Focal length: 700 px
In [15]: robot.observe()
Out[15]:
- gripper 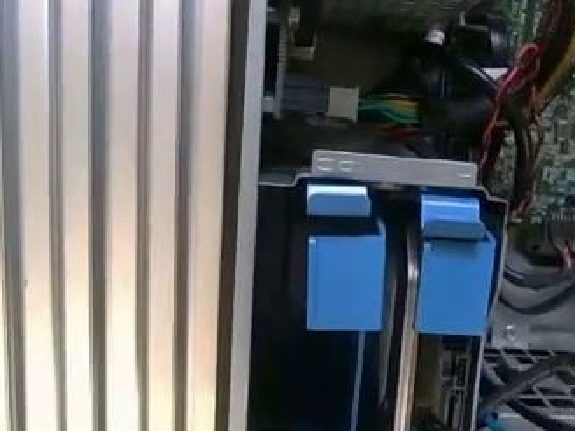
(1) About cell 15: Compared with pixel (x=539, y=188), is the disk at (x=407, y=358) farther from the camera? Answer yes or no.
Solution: No.
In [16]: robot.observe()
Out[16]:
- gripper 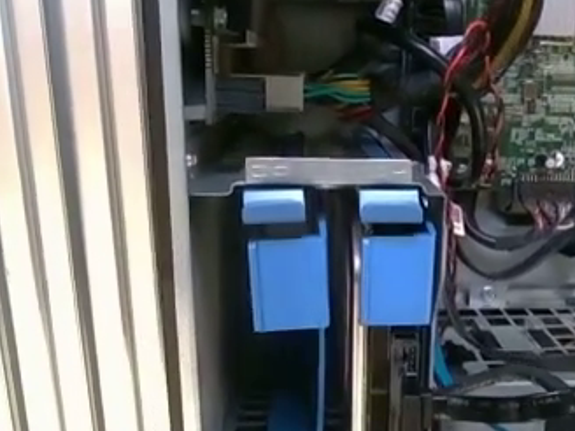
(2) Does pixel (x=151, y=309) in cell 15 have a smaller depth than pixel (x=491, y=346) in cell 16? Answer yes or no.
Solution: No.
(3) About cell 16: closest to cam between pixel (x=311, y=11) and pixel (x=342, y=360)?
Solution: pixel (x=342, y=360)
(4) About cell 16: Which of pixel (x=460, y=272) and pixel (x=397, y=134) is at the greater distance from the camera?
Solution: pixel (x=460, y=272)
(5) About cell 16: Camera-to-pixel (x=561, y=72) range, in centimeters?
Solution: 30.8
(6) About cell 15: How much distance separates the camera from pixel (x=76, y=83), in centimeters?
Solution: 33.6
